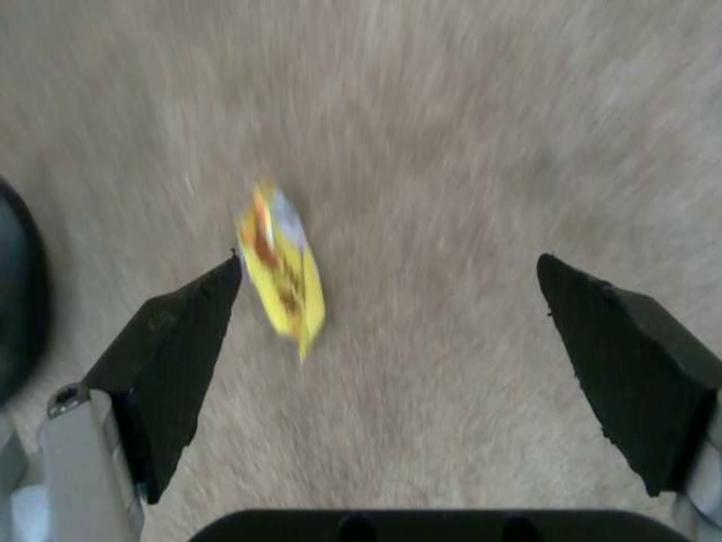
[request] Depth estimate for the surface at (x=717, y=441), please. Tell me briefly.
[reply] 6.8 cm.
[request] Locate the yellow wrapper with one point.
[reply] (x=283, y=272)
